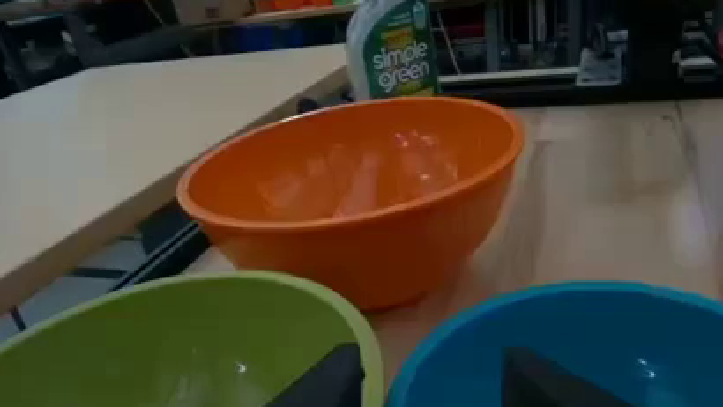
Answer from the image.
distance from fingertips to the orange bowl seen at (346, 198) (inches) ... 14
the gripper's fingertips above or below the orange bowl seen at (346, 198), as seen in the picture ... below
